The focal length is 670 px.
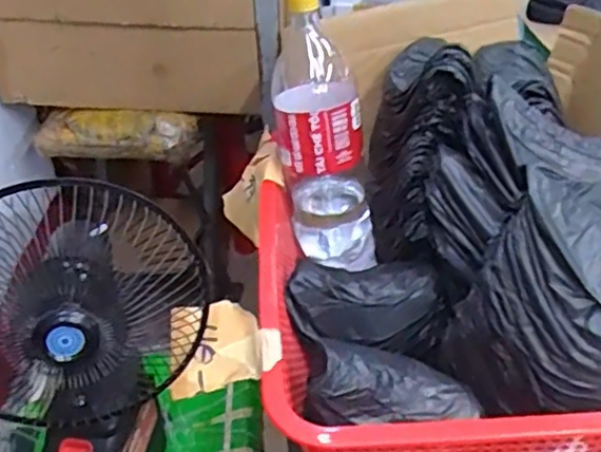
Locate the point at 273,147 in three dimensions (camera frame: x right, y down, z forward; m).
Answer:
(-0.032, -0.093, 0.784)

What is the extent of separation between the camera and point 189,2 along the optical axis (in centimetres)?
121.7

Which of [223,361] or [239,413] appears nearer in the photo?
[223,361]

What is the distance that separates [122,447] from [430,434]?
29.7 centimetres

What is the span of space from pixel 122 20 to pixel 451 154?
0.850 metres

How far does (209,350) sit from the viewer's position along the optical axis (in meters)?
0.577

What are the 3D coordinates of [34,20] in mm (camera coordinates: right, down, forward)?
(-491, -378, 1213)

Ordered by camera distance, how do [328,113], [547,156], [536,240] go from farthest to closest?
[328,113]
[547,156]
[536,240]

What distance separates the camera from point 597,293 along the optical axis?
0.472 m

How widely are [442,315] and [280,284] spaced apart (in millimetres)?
154

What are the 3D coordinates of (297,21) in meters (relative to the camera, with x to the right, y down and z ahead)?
(-0.003, -0.217, 0.702)

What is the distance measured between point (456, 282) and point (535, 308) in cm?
13.0

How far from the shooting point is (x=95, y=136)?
51.02 inches

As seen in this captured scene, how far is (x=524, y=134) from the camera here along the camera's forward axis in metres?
0.557

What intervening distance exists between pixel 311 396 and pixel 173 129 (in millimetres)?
875

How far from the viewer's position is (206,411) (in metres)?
0.797

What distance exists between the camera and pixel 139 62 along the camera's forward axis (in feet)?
4.167

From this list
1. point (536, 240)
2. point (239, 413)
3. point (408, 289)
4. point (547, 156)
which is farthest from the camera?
point (239, 413)

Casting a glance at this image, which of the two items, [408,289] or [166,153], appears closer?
[408,289]

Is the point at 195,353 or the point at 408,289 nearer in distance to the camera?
the point at 195,353

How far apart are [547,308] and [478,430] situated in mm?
101

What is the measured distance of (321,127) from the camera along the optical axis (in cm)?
69.8

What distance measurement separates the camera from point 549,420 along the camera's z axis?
1.606 ft
